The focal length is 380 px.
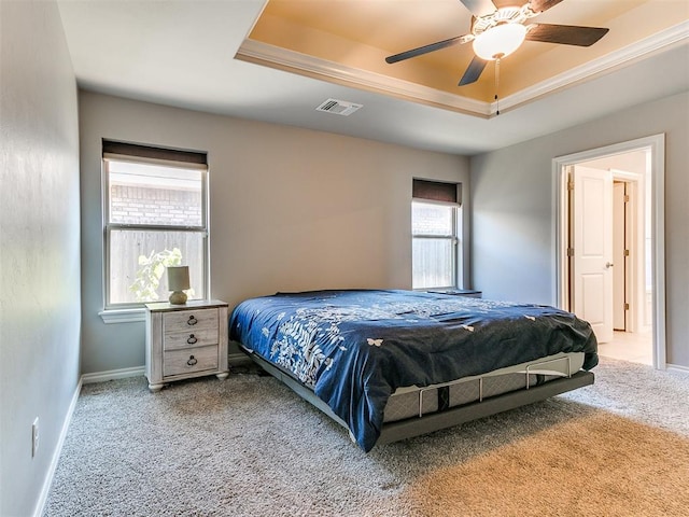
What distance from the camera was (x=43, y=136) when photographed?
1.75m

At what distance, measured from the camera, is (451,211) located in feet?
17.6

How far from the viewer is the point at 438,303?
3.01 metres

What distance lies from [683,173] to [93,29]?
4658 mm

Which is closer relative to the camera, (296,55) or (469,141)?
(296,55)

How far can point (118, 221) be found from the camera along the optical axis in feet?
10.8

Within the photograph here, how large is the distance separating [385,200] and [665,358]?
3124 mm

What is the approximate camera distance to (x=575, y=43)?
2.25 m

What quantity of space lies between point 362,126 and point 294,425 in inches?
120

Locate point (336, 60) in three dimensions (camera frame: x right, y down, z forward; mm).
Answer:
(-64, -1565, 2979)

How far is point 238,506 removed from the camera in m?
1.56

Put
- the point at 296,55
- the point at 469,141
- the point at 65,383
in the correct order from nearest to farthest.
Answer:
the point at 65,383, the point at 296,55, the point at 469,141

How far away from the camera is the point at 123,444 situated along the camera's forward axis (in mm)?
2080

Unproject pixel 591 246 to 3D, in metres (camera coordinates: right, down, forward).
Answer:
(2.93, -0.15, 4.46)

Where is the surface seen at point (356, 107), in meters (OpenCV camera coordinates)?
(0.12, -1.41, 3.50)

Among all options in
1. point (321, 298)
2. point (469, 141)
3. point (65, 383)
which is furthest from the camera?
point (469, 141)

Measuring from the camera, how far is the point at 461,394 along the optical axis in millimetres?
2076

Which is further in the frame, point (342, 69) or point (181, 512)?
point (342, 69)

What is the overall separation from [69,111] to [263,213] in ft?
5.72

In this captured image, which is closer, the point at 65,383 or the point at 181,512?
the point at 181,512

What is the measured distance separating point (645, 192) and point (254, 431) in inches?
241

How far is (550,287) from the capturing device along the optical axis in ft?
14.2

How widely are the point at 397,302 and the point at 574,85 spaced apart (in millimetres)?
2346
